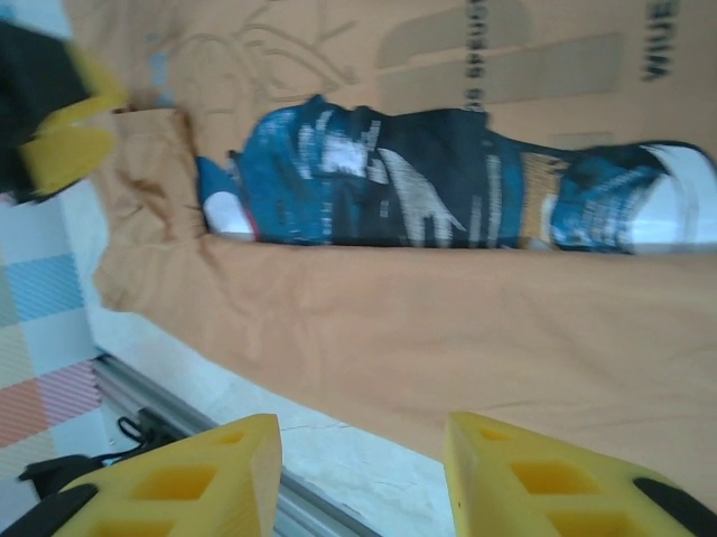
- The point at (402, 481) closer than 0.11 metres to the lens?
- no
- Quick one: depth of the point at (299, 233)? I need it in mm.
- 261 millimetres
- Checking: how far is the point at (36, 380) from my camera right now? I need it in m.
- 0.655 metres
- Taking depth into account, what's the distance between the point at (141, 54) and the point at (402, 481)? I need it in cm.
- 36.6 centimetres
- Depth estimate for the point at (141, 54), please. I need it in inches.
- 13.7 inches
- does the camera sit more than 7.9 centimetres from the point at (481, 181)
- yes
